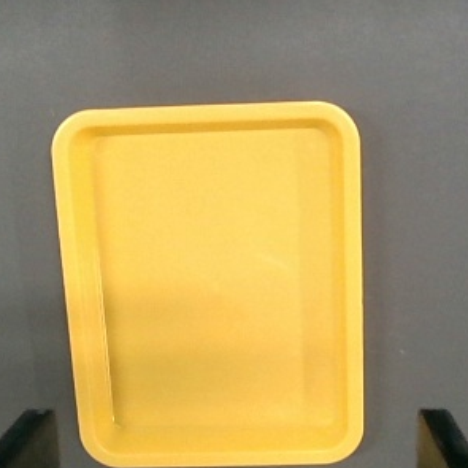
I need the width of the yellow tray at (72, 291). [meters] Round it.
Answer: about 0.27 meters
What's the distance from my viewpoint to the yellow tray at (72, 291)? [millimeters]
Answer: about 548 millimeters
